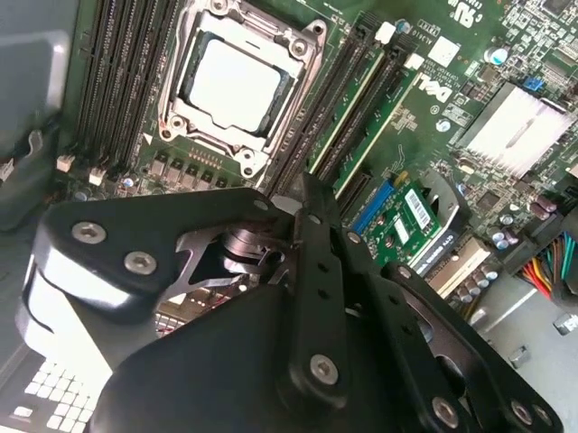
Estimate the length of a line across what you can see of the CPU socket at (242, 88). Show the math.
Physical size: about 7.9 cm
Endpoints: (167, 71), (302, 103)
Apparent size = sqrt((302 - 167)^2 + (103 - 71)^2) = 139 px
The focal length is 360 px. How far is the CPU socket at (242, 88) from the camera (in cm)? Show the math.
Distance = focal length * physical size / apparent size = 360 * 7.9 / 139 = 20.5 cm
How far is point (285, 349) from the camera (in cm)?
6.8
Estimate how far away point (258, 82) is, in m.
0.200
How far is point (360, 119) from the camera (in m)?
0.211
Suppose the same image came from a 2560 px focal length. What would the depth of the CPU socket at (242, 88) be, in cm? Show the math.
Distance = focal length * physical size / apparent size = 2560 * 7.9 / 139 = 145.5 cm
